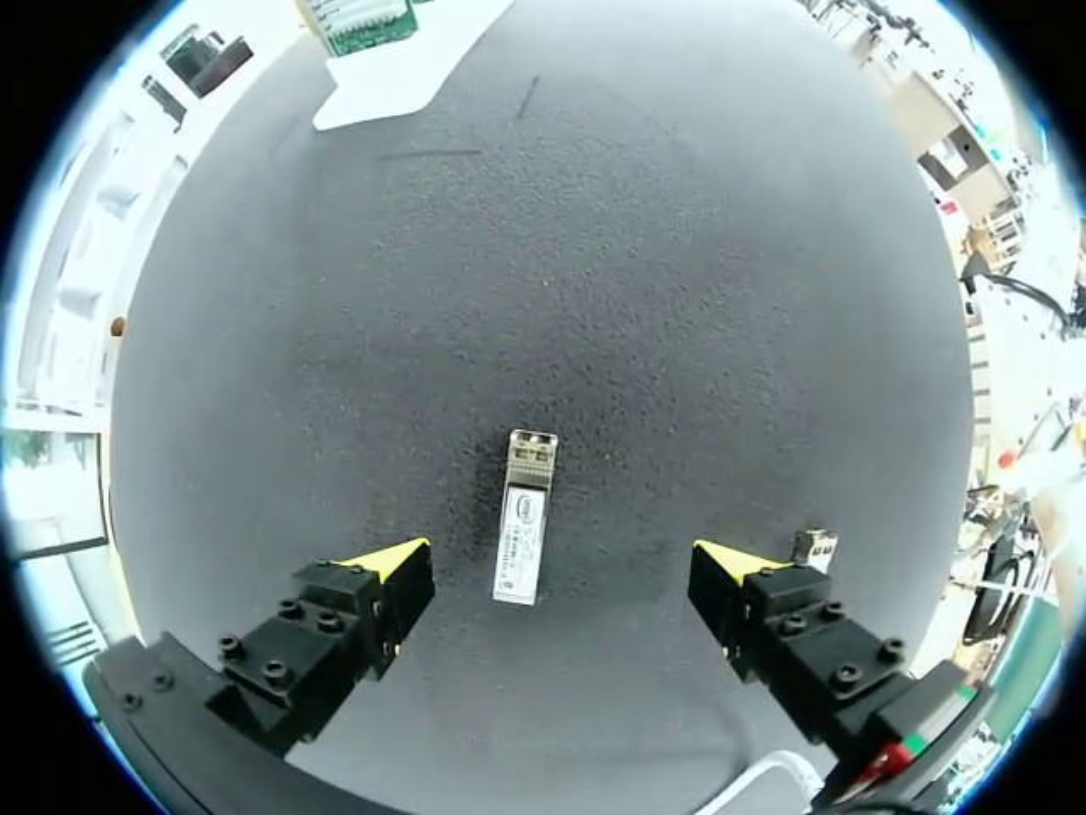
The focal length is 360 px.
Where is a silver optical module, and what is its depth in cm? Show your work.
Location: (530, 467)
Edges: (503, 514), (545, 520)
Span in the image = sqrt((545 - 503)^2 + (520 - 514)^2) = 42 px
Physical span: about 1.3 cm
Depth = focal length * physical span / span in the image = 360 * 1.3 / 42 = 11.1 cm
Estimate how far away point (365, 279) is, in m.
0.12
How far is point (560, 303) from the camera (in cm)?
11.9
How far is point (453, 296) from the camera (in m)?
0.12
